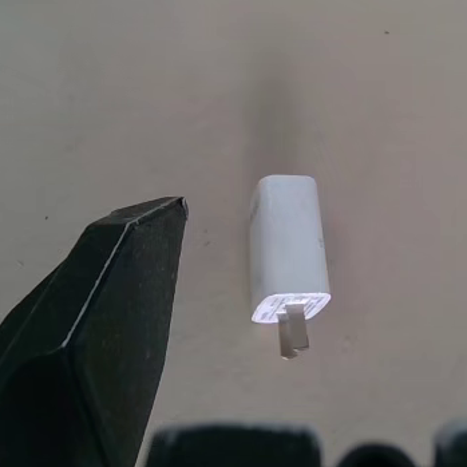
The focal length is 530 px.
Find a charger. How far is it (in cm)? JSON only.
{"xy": [288, 250], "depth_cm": 16.5}
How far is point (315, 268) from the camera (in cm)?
16.4
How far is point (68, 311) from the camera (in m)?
0.062
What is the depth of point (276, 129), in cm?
21.7
